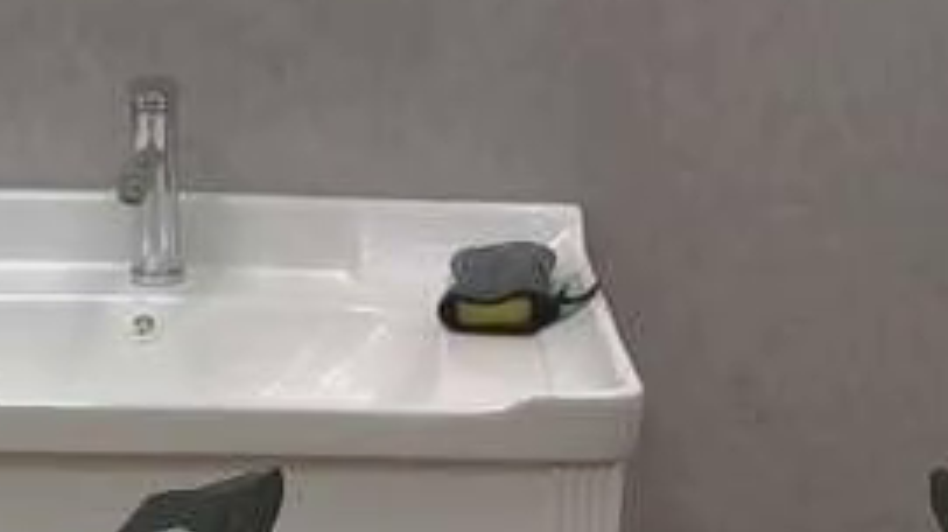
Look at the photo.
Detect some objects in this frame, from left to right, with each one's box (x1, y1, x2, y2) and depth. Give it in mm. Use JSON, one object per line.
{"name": "silver faucet", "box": [115, 77, 185, 287], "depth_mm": 1254}
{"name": "black tape measure", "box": [437, 242, 598, 336], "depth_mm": 1166}

